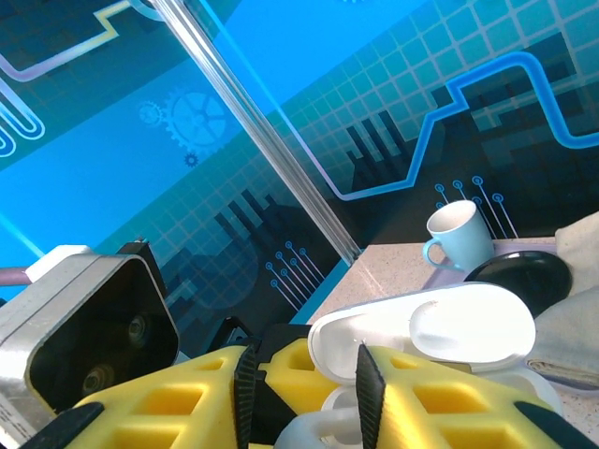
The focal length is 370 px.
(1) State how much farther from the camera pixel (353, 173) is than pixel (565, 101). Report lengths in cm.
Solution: 34
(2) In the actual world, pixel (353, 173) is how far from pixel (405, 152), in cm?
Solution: 15
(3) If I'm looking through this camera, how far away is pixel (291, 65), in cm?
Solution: 70
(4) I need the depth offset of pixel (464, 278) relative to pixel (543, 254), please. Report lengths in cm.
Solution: 8
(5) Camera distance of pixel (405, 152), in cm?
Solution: 66
